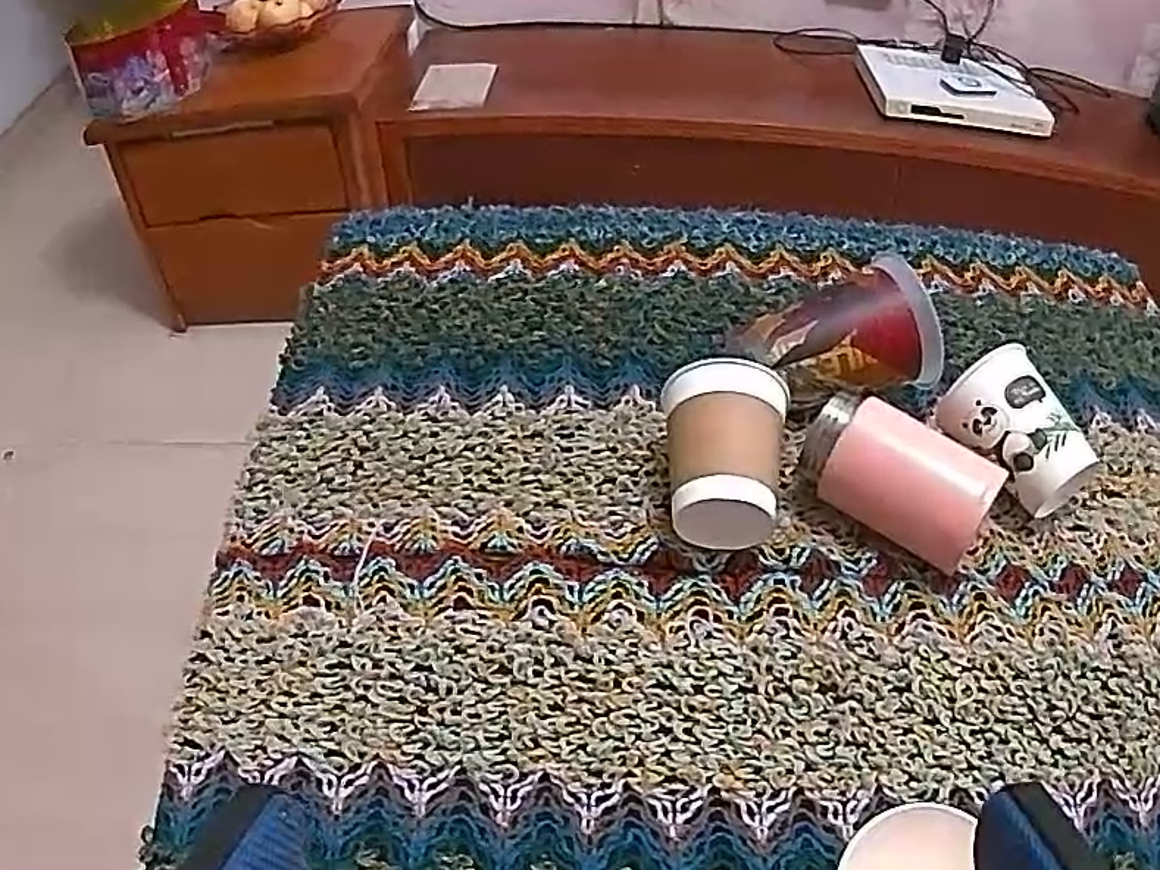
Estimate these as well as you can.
Suppose something hits the pink tumbler on the side next to the brown cup seen at (722, 469). Does the pink tumbler move left or right in the image?
Right
Between the pink tumbler and the image centre, which has the smaller pixel x-coordinate, the object or the centre?
The centre
Would swinging the camera left bring the panda cup seen at (1021, 425) closer to the middle of the image?
No
